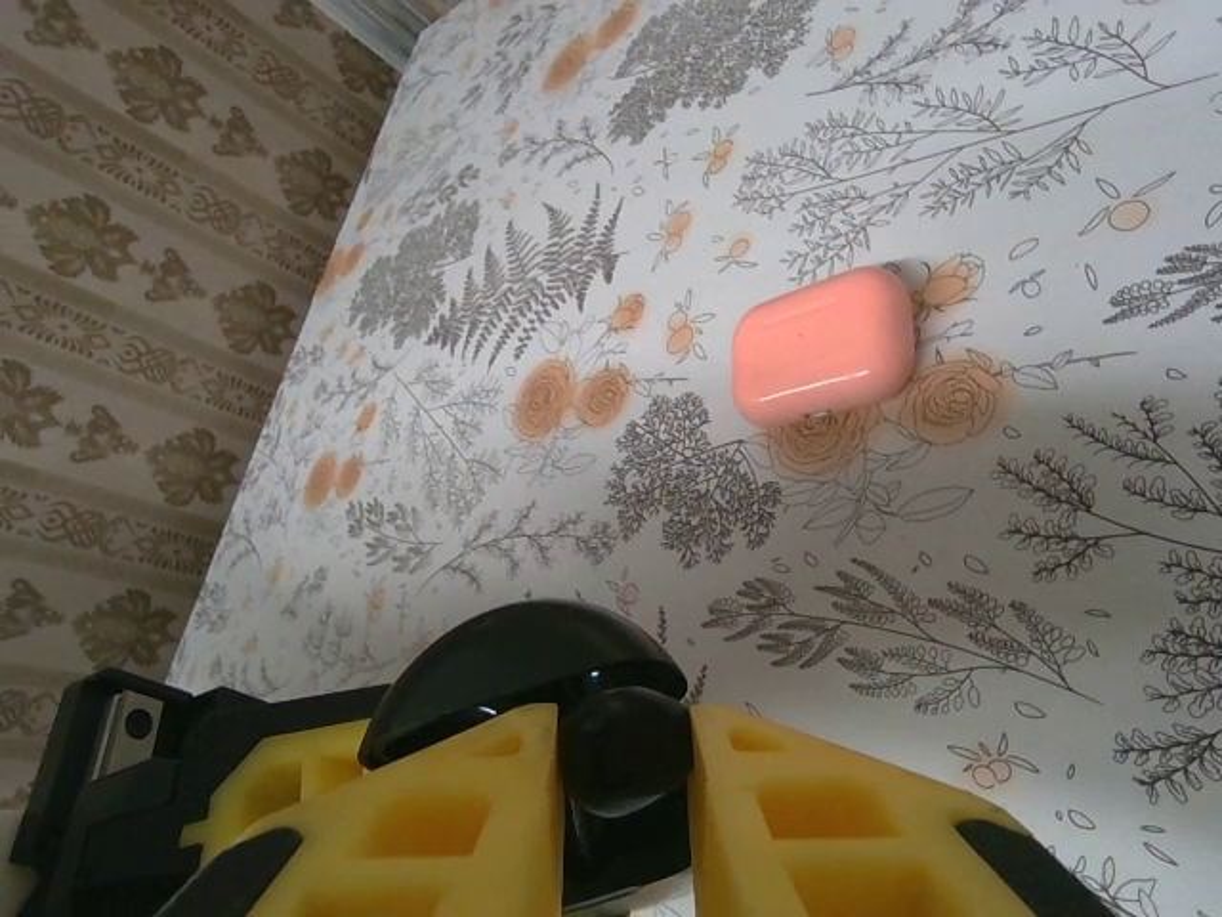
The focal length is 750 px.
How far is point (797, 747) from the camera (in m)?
0.078
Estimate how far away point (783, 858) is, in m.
0.059
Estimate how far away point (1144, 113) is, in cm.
20.3
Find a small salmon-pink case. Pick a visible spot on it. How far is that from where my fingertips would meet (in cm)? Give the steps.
Where the fingertips would meet: pixel (626, 742), depth ≈ 9.3 cm
Small salmon-pink case: pixel (829, 344), depth ≈ 22.3 cm
Ahead = object depth - fingertip depth = 22.3 - 9.3 = 13.0 cm
Right of the fingertips ≈ 6.2 cm
Down from the fingertips ≈ -6.9 cm
Distance = √(ahead² + right² + down²) = √(13.0² + 6.2² + (-6.9)²) = 16.0 cm
